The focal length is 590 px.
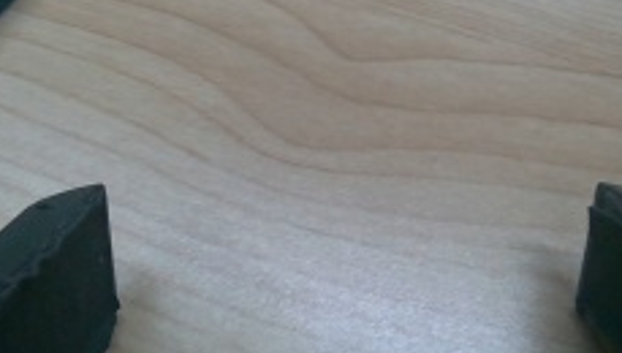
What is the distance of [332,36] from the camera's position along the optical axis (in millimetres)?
133

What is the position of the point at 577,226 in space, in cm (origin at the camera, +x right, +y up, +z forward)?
(4.9, -0.9, 11.0)

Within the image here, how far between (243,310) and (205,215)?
2.0 centimetres

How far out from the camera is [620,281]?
8.0 cm

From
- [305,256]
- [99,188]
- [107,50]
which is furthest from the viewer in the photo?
[107,50]

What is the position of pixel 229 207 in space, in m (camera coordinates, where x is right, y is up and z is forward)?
(-0.016, -0.006, 0.112)

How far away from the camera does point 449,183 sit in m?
0.115

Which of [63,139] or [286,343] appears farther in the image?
[63,139]

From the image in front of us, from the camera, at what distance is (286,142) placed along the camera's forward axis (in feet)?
0.391

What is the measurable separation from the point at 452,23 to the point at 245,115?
52mm

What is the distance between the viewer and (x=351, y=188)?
114mm

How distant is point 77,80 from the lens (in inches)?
5.02

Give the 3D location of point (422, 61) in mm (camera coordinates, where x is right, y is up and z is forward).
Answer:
(24, 25, 130)

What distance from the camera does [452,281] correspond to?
10.5 centimetres

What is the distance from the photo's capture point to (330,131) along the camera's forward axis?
0.395 feet

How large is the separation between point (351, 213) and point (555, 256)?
3.7 centimetres

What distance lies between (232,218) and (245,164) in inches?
0.48

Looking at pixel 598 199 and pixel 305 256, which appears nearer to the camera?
pixel 598 199

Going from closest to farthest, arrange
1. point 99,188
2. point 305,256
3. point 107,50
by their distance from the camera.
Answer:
point 99,188 < point 305,256 < point 107,50

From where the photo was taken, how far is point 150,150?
0.388 feet

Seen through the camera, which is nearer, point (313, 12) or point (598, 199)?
point (598, 199)
